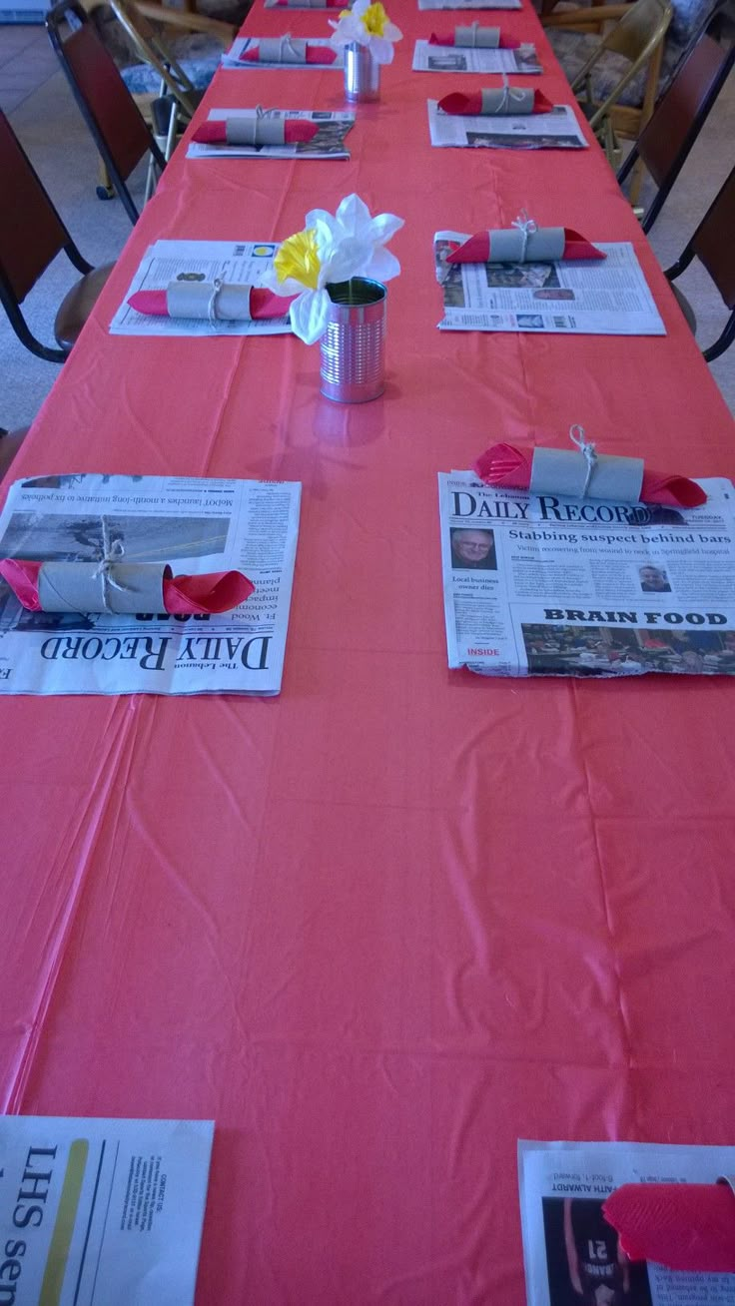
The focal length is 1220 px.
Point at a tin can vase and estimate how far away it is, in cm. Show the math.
Location: (354, 342)
Opposite edges: (351, 402), (360, 277)
Span in pixels = sqrt((360 - 351)^2 + (402 - 277)^2) = 125 px
Physical span: about 12.3 cm
Distance = focal length * physical span / span in pixels = 1220 * 12.3 / 125 = 120.0 cm
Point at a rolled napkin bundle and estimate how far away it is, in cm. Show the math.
Location: (585, 475)
Opposite edges: (478, 460), (705, 494)
Span in pixels = sqrt((705 - 478)^2 + (494 - 460)^2) = 230 px
Physical span: about 20.6 cm
Distance = focal length * physical span / span in pixels = 1220 * 20.6 / 230 = 109.3 cm
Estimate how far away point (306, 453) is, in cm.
115.9
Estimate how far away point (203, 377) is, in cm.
125.3
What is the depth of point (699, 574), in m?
1.039
